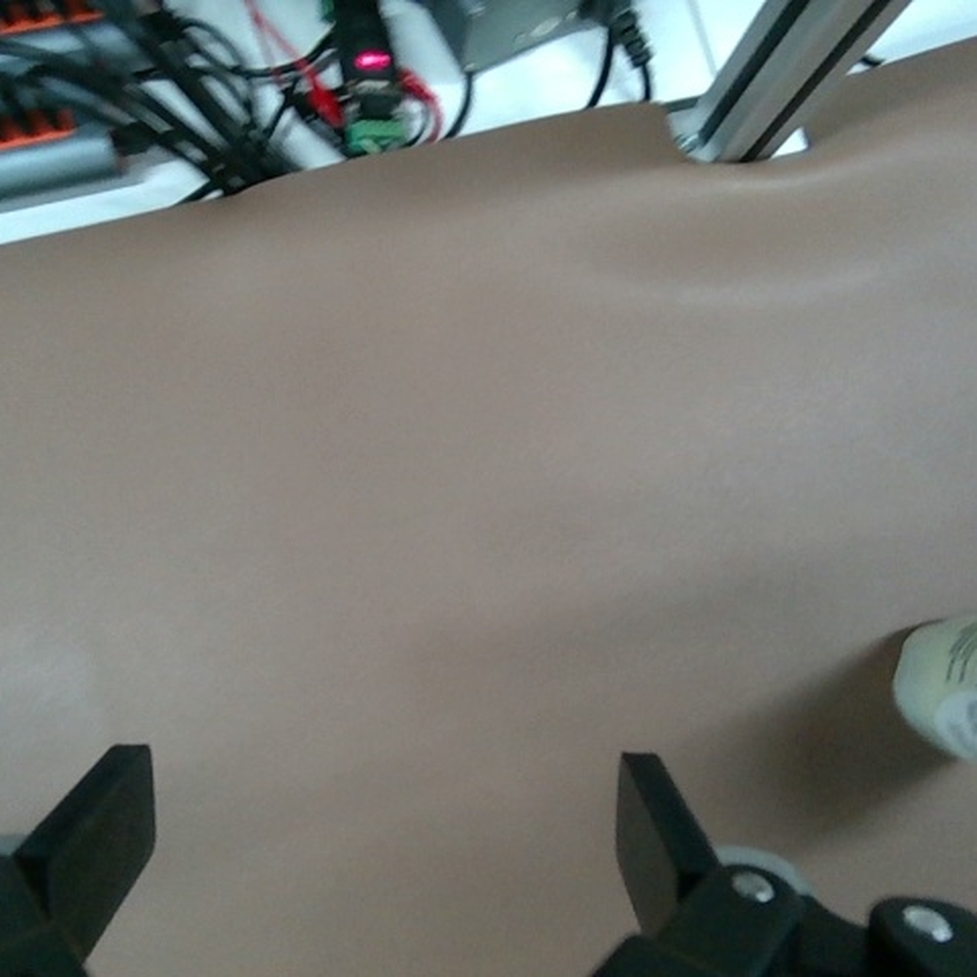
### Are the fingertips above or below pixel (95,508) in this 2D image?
Below.

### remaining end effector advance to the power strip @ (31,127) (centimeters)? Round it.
28

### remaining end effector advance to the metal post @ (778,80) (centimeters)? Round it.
23

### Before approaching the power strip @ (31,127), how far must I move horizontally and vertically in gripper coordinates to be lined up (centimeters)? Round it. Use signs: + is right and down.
-21, -24

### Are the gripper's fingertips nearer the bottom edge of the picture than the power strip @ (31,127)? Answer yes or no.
Yes.

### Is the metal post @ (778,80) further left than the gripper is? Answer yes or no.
No.

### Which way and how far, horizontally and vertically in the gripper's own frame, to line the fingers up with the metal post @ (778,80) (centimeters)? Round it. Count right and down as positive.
17, -24

